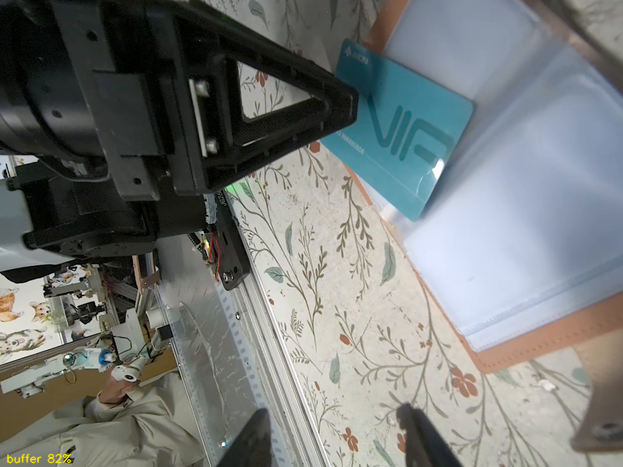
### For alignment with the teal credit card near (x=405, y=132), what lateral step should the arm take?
right by 3.0 centimetres

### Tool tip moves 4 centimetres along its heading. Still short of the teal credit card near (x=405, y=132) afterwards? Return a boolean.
true

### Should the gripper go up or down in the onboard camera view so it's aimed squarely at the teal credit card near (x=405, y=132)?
up

